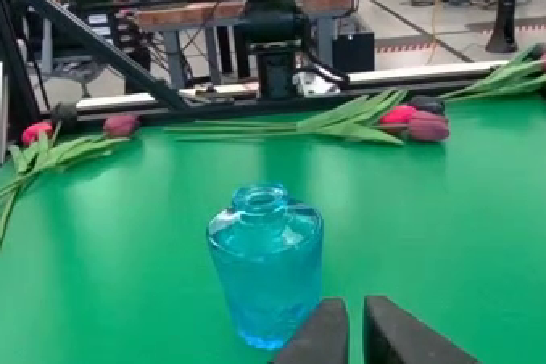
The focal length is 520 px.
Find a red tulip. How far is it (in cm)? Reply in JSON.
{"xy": [427, 126], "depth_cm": 59.2}
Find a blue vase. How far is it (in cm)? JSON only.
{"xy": [266, 232], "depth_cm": 29.1}
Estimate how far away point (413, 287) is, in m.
0.379
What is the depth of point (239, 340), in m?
0.345
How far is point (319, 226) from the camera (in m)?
0.306
